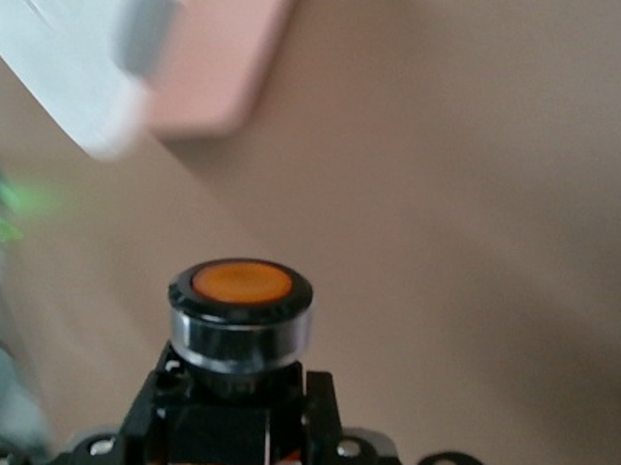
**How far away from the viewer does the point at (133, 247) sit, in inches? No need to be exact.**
The camera is 26 inches from the point at (133, 247).

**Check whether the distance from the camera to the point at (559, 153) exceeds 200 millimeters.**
yep

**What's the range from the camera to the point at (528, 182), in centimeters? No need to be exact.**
37 centimeters from the camera.

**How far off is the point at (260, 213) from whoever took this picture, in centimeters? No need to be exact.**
Somewhere near 52 centimeters.

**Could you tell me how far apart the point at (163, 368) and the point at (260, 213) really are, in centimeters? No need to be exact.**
~38 centimeters

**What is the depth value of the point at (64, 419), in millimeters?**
About 805 millimeters.

